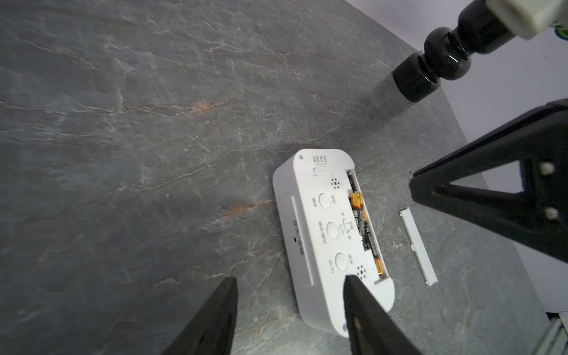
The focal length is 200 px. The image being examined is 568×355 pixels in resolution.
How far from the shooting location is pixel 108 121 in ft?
0.495

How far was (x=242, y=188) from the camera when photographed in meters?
0.185

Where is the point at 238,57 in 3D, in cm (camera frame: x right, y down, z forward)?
(-5.7, -13.2, 23.9)

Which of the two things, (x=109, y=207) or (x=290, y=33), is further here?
(x=290, y=33)

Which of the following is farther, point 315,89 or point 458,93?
point 458,93

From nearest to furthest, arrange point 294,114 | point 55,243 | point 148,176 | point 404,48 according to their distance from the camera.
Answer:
point 55,243 → point 148,176 → point 294,114 → point 404,48

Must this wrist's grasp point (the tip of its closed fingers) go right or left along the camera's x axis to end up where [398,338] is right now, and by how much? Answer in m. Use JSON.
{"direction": "right", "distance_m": 0.034}

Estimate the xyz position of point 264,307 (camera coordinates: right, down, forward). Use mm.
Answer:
(-17, 99, 160)

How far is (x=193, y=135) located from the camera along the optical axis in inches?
7.06

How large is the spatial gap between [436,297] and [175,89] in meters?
0.386

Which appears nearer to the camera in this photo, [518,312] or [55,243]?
[55,243]

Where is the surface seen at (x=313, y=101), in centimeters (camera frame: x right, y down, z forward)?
(3.8, -9.7, 27.9)

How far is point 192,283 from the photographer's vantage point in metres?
0.142

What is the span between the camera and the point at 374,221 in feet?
0.841

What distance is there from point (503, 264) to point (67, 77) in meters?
0.692

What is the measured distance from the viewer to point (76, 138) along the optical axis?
0.138 meters

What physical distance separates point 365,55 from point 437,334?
45.1cm

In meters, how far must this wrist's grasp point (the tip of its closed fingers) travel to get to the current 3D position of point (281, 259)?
0.087

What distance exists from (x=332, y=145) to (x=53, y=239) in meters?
0.259

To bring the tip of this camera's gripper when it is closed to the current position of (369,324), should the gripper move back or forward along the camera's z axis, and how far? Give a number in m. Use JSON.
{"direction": "back", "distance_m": 0.027}

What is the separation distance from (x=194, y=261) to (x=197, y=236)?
0.017 meters

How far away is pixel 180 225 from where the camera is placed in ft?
0.493

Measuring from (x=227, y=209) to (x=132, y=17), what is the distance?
193 millimetres

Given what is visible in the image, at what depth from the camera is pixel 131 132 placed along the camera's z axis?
0.156m

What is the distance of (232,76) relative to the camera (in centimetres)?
22.4

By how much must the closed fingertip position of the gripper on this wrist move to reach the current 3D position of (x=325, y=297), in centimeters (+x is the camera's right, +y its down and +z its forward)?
(2.7, 2.8, 4.2)

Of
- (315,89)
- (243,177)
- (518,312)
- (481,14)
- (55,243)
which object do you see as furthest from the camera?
(518,312)
